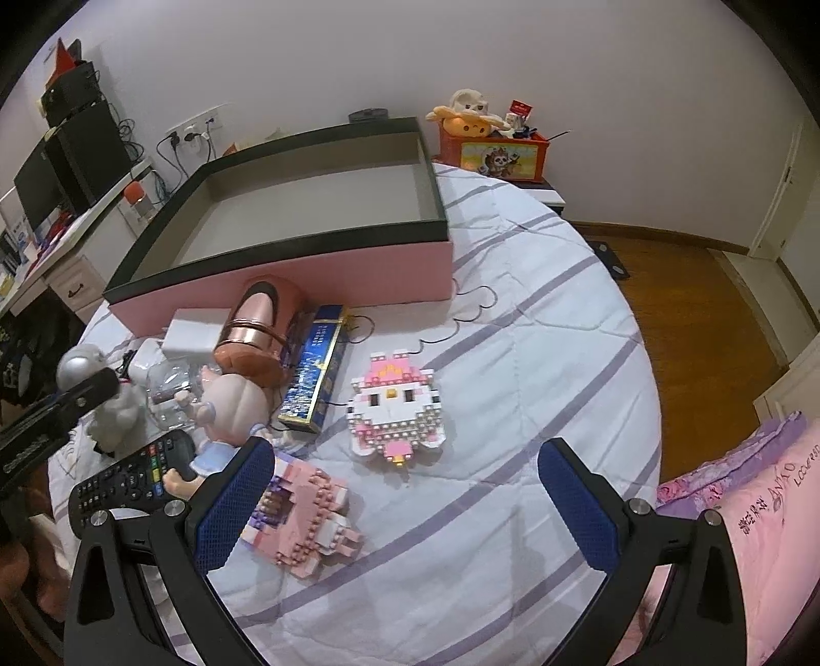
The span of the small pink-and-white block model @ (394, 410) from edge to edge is 4.3 centimetres.
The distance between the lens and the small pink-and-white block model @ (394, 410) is 13.7 centimetres.
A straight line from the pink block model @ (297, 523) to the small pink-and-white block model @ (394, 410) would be 6.6 centimetres long.
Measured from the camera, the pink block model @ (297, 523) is 11.2 centimetres away.
